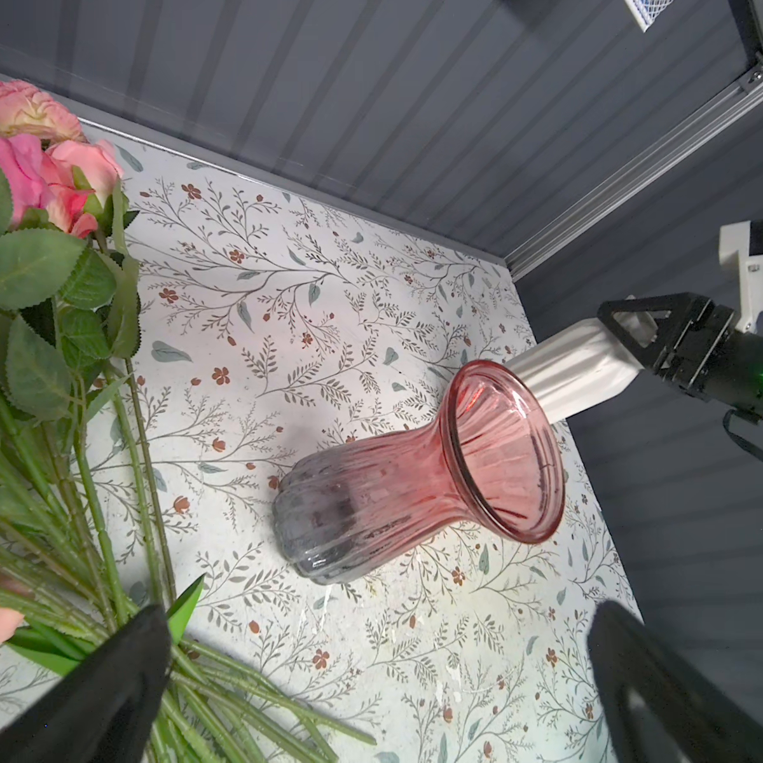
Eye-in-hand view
> If a robot that mixes up left and right were told to grab the one on the right in this view, which of the pink vase or the tall coral rose located at (16,107) would it grab?
the tall coral rose
> Mirror the photo across its vertical centre line. From the tall coral rose located at (16,107), which way is the pink vase now, left or right?
left
